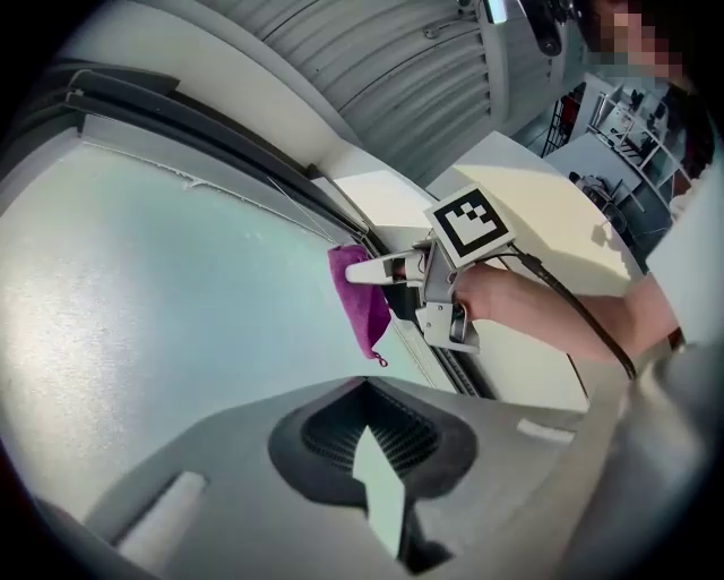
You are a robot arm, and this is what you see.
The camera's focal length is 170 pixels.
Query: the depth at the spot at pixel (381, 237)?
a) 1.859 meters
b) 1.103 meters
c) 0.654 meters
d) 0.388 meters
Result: c
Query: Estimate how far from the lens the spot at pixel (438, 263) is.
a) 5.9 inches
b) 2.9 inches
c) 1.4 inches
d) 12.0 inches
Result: a
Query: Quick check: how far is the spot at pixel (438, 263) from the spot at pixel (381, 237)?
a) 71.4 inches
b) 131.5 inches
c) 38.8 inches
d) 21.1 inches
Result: d
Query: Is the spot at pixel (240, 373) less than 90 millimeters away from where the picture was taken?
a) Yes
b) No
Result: b
